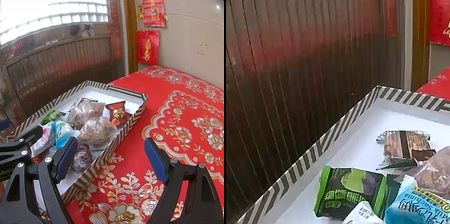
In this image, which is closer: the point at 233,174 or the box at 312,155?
box at 312,155
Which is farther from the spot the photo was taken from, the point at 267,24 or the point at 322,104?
point at 322,104
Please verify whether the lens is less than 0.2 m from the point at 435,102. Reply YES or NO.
NO.
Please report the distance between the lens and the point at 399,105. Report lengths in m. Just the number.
0.339
